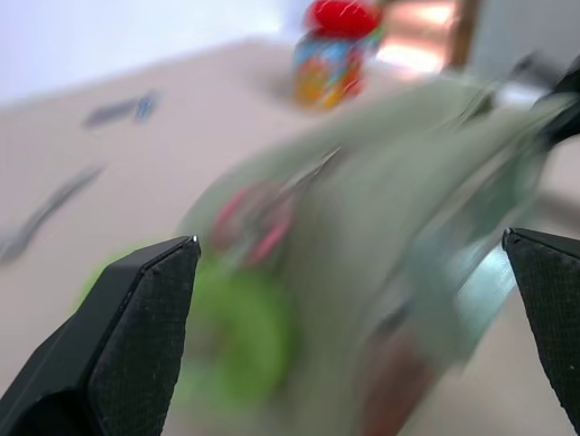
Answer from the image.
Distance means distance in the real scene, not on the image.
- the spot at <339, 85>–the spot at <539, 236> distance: 0.531m.
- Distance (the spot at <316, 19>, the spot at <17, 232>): 0.407m.
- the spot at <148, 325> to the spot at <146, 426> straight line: 0.016m.
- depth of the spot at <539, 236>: 0.091m.
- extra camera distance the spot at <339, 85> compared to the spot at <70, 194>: 0.170m.
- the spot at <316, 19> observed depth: 0.551m.
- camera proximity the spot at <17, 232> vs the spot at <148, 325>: The spot at <148, 325>.
